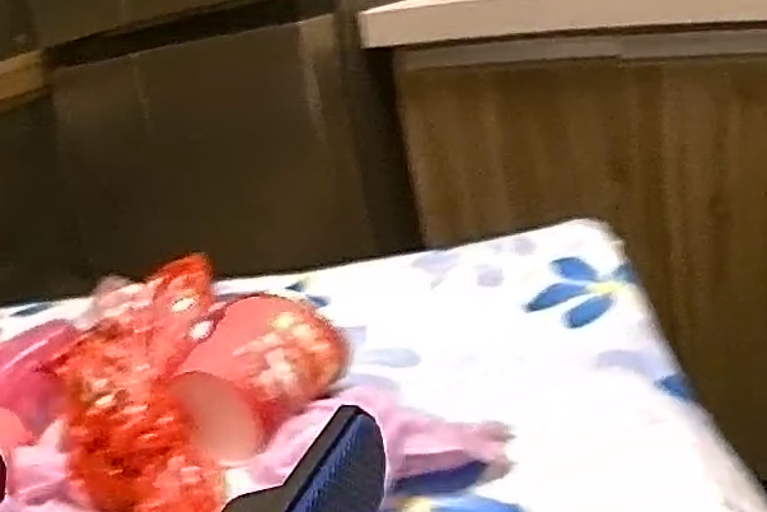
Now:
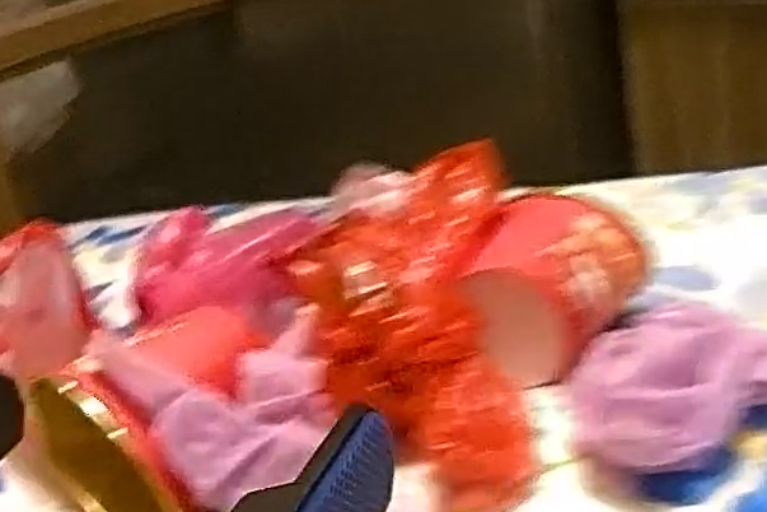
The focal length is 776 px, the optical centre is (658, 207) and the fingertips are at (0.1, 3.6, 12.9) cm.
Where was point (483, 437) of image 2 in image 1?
[184, 510]
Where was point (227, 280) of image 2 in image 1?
[9, 385]
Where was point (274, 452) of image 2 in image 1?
out of view
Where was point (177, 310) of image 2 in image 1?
out of view
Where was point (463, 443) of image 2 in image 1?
out of view
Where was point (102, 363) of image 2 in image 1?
out of view
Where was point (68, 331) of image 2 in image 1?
out of view
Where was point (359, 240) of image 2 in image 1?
[91, 352]
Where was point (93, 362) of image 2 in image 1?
out of view
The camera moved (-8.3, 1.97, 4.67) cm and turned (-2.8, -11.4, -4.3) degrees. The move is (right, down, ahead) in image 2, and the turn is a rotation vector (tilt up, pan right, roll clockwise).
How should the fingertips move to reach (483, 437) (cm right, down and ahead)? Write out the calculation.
Match in image 1: (184, 510)
Lens distortion: too large to triangulate
Depth by eye ≈ 23.1 cm
Right of the camera ≈ -5.5 cm
Down from the camera ≈ 7.2 cm
From the fingertips = (right, down, depth) - fingertips = (-5.5, 7.2, 23.1) - (0.1, 3.6, 12.9) = (-5.6, 3.6, 10.2) cm
Is that point where the fingertips would close? no
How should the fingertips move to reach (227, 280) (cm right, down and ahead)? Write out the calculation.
Match in image 1: (9, 385)
Lens distortion: too large to triangulate
Depth by eye ≈ 29.1 cm
Right of the camera ≈ -18.3 cm
Down from the camera ≈ 3.1 cm
From the fingertips = (right, down, depth) - fingertips = (-18.3, 3.1, 29.1) - (0.1, 3.6, 12.9) = (-18.4, -0.5, 16.2) cm
Is that point where the fingertips would close? no
